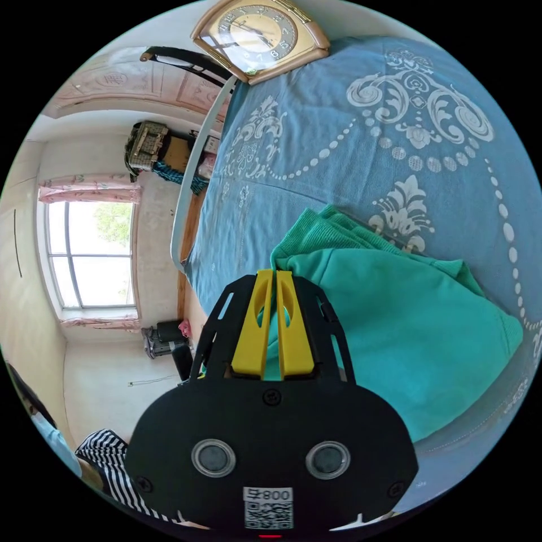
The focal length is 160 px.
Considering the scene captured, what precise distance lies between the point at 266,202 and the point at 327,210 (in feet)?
0.497

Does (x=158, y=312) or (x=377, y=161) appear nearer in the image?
(x=377, y=161)

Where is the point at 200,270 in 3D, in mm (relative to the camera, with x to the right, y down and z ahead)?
(-274, -14, 562)

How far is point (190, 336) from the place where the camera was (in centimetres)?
301.5

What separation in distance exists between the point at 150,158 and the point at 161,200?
1046 millimetres

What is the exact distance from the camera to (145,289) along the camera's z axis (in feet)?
8.374

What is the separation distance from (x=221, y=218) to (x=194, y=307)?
269.4 centimetres

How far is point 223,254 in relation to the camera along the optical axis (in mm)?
421

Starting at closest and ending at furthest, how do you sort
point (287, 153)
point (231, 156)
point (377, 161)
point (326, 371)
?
point (326, 371) → point (377, 161) → point (287, 153) → point (231, 156)

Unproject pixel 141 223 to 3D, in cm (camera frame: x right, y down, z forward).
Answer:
(-214.1, -83.5, 197.0)

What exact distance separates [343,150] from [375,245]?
15.2cm

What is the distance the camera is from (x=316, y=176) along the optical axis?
0.692 feet

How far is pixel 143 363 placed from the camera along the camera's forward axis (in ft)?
7.857

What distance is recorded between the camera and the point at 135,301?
8.251 feet

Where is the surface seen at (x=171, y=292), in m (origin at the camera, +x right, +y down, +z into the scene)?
(-2.117, 0.371, 2.924)

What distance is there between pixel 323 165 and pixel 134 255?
3.192 m

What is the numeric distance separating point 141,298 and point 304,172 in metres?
3.670

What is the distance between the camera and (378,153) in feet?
0.455

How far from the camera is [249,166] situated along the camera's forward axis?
13.26 inches

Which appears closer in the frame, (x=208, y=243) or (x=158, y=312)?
(x=208, y=243)

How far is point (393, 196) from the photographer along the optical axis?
0.448ft

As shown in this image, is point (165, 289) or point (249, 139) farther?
point (165, 289)

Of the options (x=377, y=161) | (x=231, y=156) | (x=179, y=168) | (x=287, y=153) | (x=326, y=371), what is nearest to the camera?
(x=326, y=371)
